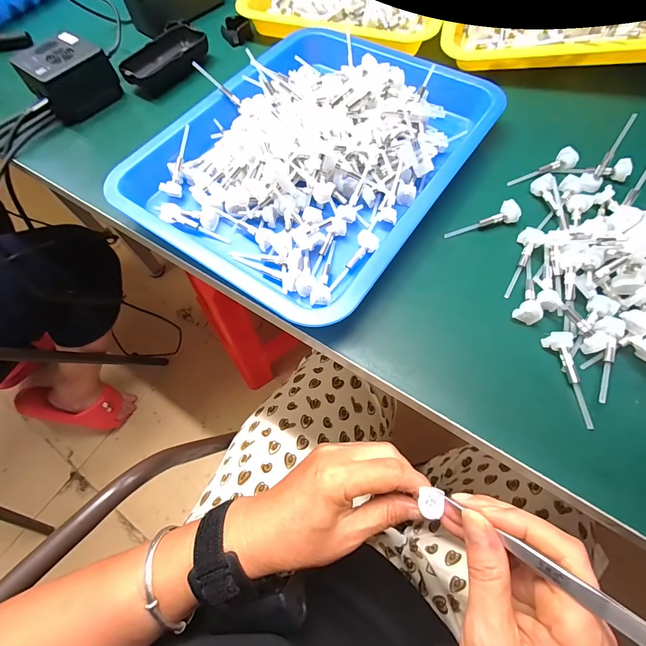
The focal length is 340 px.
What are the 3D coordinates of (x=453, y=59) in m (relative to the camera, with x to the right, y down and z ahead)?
(0.154, -0.312, 0.406)

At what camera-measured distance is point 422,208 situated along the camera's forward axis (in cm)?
28.0

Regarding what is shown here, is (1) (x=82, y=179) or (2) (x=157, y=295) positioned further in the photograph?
(2) (x=157, y=295)

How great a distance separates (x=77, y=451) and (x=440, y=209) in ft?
3.739

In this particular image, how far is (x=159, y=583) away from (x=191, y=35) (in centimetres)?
58.4

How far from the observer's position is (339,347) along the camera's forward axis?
263 millimetres

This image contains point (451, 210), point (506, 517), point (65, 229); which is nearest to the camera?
point (506, 517)

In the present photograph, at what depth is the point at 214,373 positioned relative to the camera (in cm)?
103.4

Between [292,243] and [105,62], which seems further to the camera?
[105,62]

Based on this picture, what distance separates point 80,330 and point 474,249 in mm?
806

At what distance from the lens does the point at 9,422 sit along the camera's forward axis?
1059 mm

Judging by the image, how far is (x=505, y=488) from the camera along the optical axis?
1.478ft

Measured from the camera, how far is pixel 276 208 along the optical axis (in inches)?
11.91

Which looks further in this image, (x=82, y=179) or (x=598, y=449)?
(x=82, y=179)

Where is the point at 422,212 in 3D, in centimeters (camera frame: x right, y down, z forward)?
(8.1, -9.0, 27.8)

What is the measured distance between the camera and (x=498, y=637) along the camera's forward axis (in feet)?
0.567

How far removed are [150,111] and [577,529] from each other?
2.362ft

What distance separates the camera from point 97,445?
3.206 ft

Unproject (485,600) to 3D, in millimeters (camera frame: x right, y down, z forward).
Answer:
(86, 146, 181)

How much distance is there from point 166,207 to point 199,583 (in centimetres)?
29.0

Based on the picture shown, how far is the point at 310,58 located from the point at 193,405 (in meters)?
0.900

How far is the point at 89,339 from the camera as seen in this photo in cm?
77.6

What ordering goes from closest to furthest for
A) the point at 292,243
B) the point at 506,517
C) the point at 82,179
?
the point at 506,517, the point at 292,243, the point at 82,179
